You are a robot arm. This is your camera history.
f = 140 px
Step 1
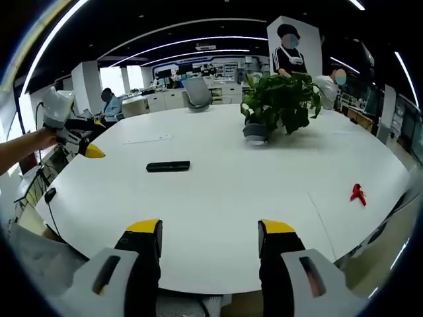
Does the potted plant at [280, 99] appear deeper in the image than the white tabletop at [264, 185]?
Yep.

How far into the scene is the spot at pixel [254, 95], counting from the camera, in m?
Roughly 0.522 meters from the viewpoint.

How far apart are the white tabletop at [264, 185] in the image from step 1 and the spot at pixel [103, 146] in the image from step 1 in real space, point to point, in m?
0.870 meters or so.

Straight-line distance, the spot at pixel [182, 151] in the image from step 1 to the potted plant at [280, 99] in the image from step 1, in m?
Somewhere around 0.428 meters.

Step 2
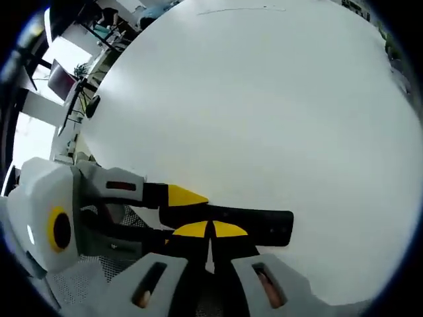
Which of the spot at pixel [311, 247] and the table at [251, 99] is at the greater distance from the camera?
The table at [251, 99] is the farther one.

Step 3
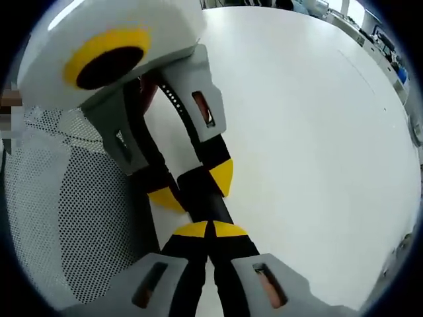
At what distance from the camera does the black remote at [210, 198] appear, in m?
0.135 meters or so.

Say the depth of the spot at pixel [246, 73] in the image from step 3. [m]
0.188 meters or so.

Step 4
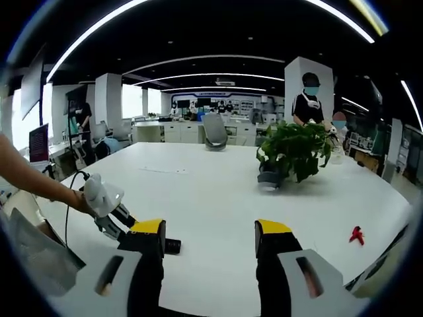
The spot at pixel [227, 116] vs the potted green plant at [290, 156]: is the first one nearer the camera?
Nope.

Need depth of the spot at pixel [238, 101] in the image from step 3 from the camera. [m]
Close to 0.175 meters.

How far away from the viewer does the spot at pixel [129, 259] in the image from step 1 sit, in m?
It's 0.053 meters away.

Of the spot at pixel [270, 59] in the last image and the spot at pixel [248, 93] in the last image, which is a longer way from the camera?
the spot at pixel [248, 93] in the last image

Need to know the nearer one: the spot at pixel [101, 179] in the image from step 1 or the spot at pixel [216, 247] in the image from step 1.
The spot at pixel [216, 247] in the image from step 1 is in front.

